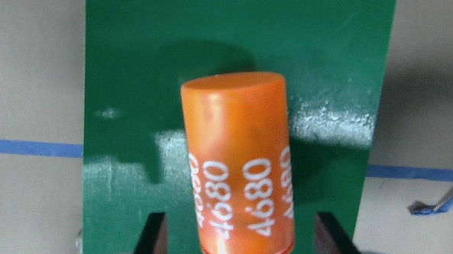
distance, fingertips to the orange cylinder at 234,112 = 0.057 meters
